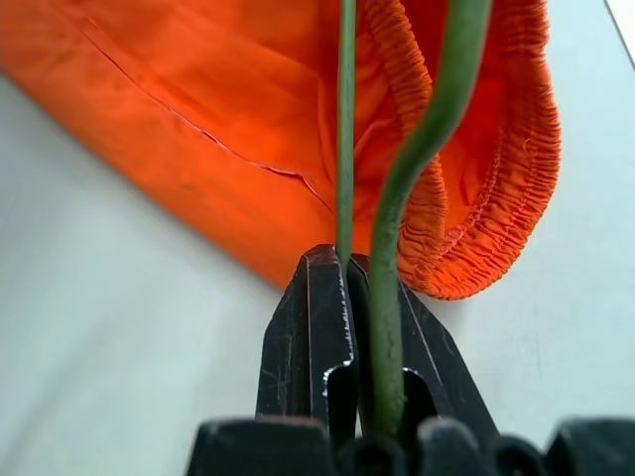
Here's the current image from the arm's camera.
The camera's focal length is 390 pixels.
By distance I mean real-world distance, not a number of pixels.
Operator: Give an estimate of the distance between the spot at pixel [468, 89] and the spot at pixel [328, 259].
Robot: Somewhere around 4.0 cm.
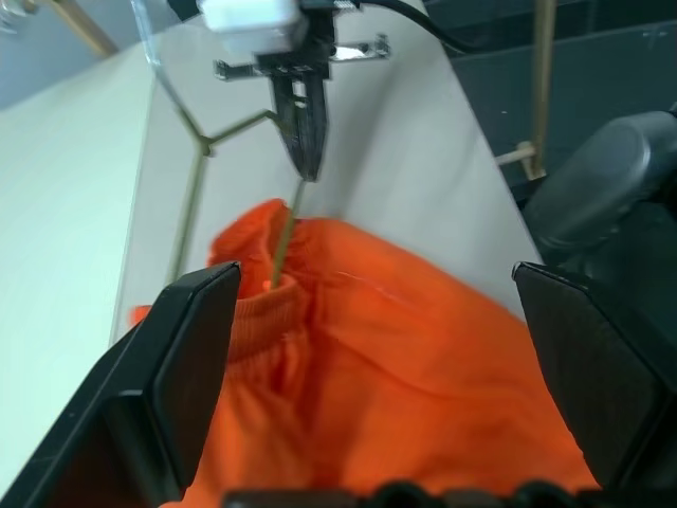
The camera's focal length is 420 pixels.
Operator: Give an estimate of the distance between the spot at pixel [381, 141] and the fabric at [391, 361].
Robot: Somewhere around 20.4 cm.
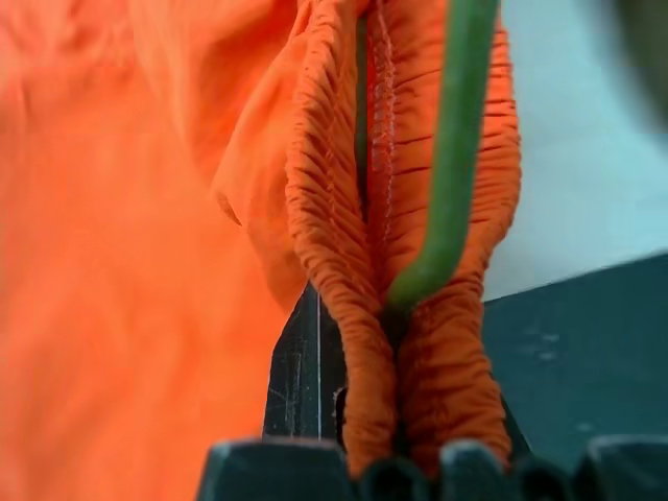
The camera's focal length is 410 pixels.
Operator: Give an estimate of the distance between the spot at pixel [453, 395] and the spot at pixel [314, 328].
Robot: Somewhere around 2.5 cm.
